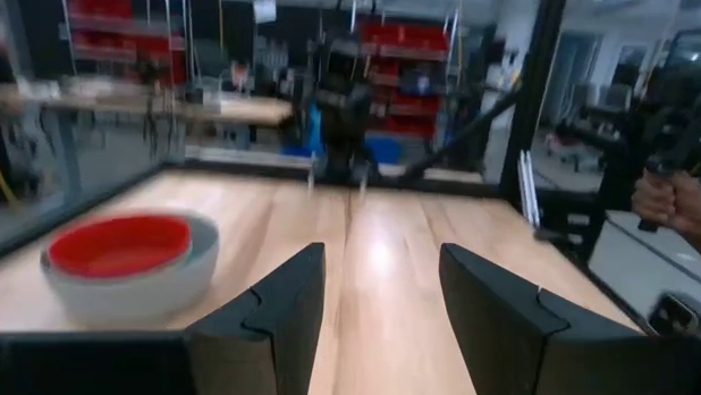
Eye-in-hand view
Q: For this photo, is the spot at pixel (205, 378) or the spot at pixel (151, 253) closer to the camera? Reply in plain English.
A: That's the spot at pixel (205, 378).
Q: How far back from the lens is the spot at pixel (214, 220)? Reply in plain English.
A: I'd say 22.3 inches.
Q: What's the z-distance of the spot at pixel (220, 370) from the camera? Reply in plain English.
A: Depth: 1.6 inches.
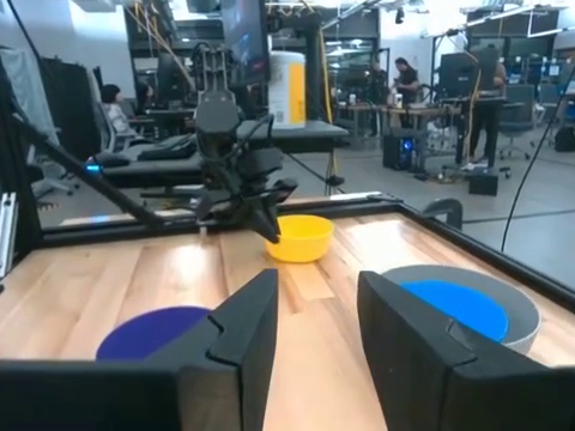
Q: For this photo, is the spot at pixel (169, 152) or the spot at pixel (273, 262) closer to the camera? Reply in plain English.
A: That's the spot at pixel (273, 262).
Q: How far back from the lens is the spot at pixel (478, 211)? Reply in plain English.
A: I'd say 142.7 inches.
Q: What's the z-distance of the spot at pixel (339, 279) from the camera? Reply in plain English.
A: Depth: 22.3 inches.
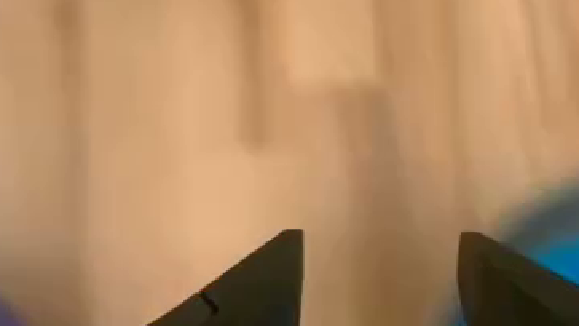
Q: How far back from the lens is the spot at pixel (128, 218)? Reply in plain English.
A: I'd say 9.1 inches.
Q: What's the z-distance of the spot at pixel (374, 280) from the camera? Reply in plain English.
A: Depth: 8.7 inches.
